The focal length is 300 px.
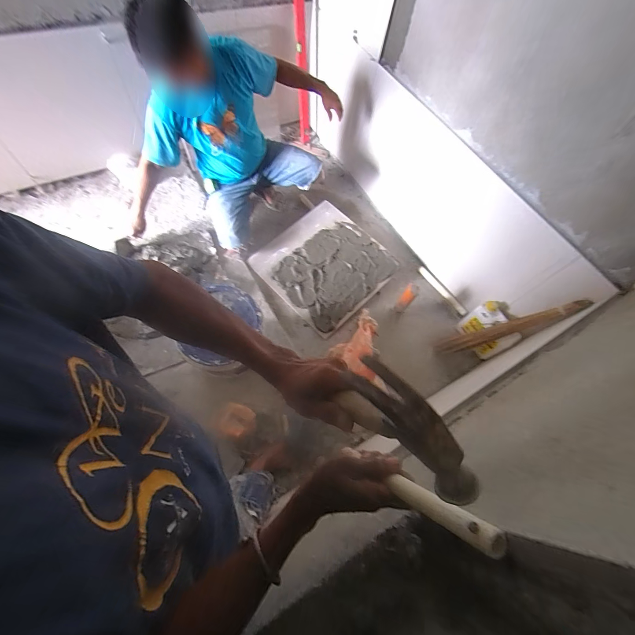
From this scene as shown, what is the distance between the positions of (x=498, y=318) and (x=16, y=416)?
1433 mm

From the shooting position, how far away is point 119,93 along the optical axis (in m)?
1.51

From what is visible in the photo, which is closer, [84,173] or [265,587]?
[265,587]

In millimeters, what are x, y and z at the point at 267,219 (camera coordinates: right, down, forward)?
(-287, -565, 1759)

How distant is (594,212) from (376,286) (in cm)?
81.7

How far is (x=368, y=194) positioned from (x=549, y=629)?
1877 millimetres

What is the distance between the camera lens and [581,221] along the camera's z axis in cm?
98.1

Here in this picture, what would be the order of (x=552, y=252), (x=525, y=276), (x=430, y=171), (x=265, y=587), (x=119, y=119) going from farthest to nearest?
(x=119, y=119)
(x=430, y=171)
(x=525, y=276)
(x=552, y=252)
(x=265, y=587)

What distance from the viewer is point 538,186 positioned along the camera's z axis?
103.4cm

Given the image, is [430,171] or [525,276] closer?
[525,276]

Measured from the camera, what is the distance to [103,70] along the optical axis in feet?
4.75

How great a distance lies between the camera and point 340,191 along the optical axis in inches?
71.38

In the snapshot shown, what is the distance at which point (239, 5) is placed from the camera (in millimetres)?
1445

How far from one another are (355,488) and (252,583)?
0.468ft

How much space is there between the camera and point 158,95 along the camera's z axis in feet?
3.92

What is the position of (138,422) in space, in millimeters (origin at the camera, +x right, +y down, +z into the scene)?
(-168, 99, 285)

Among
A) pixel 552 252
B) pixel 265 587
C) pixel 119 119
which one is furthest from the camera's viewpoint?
pixel 119 119

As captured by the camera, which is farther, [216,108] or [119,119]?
[119,119]

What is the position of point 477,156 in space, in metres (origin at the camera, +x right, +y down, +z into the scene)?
(0.592, -0.597, 1.127)

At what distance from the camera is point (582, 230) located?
987 millimetres

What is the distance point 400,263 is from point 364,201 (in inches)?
18.93

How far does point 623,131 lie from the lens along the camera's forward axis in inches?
31.86

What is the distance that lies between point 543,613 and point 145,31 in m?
1.55
